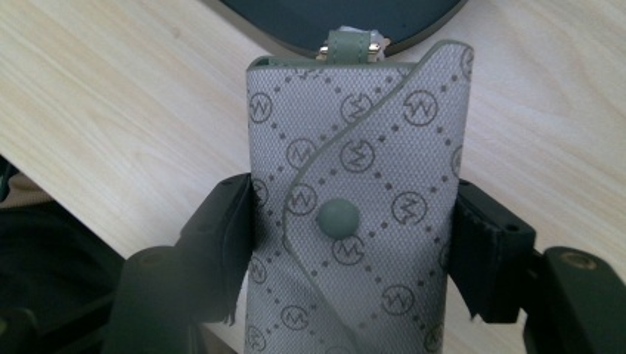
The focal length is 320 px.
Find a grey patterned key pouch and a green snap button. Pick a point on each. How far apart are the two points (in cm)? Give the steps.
Grey patterned key pouch: pixel (358, 121), depth ≈ 7.3 cm
Green snap button: pixel (337, 216), depth ≈ 7.7 cm
Difference in the image plane ≈ 2.2 cm
Depth difference = 7.7 - 7.3 = 0.4 cm
Distance = √(difference in the image plane² + depth difference²) = √(2.2² + 0.4²) = 2.2 cm
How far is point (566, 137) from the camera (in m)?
0.161
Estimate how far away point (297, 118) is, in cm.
7.6
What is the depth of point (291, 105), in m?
0.076
